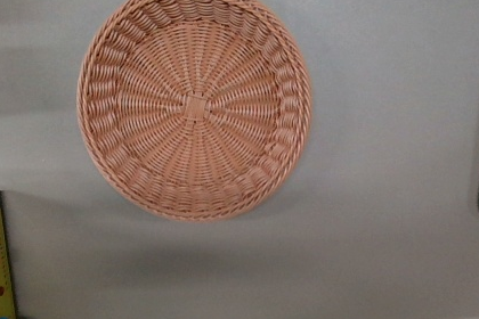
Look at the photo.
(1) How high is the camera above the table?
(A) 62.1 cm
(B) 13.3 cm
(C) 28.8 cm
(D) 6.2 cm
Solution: A
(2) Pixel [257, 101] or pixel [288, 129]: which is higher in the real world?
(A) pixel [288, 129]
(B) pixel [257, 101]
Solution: A
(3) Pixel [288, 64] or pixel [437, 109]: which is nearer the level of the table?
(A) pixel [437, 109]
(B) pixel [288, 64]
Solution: A
